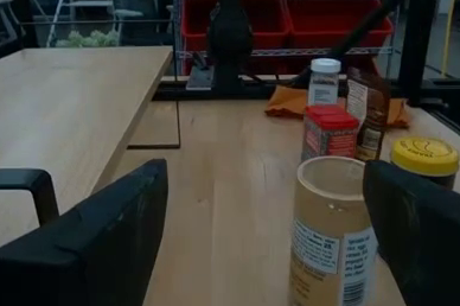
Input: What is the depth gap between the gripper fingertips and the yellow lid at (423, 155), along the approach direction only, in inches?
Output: 6.6
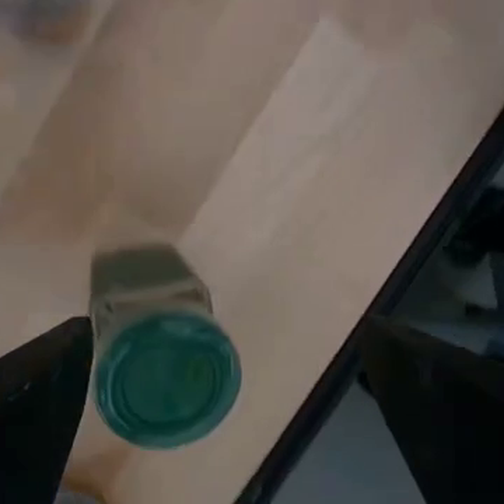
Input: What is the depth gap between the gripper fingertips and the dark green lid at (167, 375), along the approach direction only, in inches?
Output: 0.8
